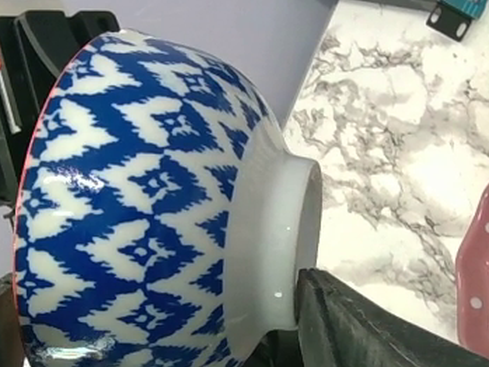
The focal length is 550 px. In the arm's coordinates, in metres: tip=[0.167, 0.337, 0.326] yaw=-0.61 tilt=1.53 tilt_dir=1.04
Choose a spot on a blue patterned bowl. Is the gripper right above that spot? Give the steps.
Blue patterned bowl: pixel (170, 210)
Going straight down, the gripper lands: right of the image
Offset right in the image ≈ 0.033 m, ignoring height (the point only appears left of the landing spot because of the viewpoint)
Offset up in the image ≈ -0.001 m
Image right, in the arm's axes = (cos(yaw), sin(yaw)) = (cos(-0.61), sin(-0.61)) = (0.820, -0.573)
Image up, in the arm's axes = (-sin(yaw), cos(yaw)) = (0.573, 0.820)
Move = offset right × image right + offset up × image up = 0.033 × (0.820, -0.573) + (-0.001) × (0.573, 0.820) = (0.026, -0.020) m
New position = tip + move = (0.167, 0.337) + (0.026, -0.020) = (0.193, 0.317) m
Distance to move = √(0.026² + (-0.020)²) = 0.033 m
Lined up (within 0.02 m)? 0.033 ≥ 0.02, so no
